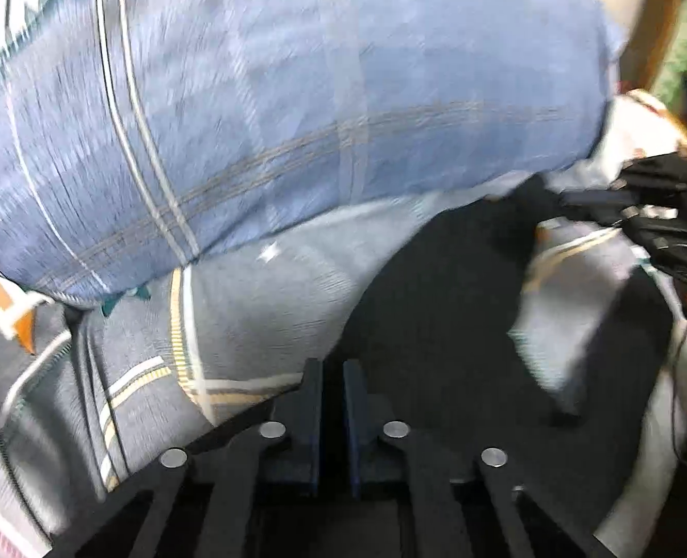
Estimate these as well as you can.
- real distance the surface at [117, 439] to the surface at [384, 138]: 0.32 m
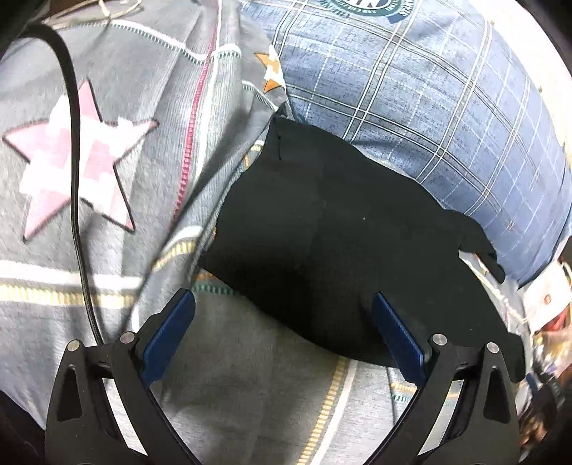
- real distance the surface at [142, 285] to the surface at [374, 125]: 0.36 m
